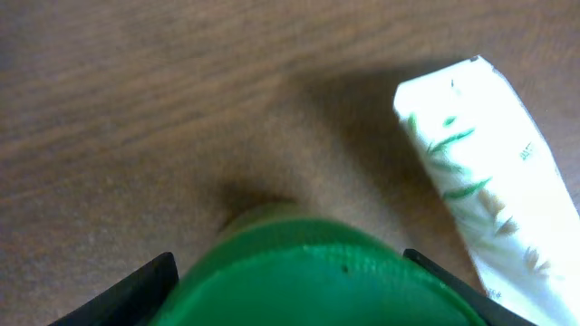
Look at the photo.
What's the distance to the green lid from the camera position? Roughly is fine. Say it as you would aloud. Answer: Five centimetres.
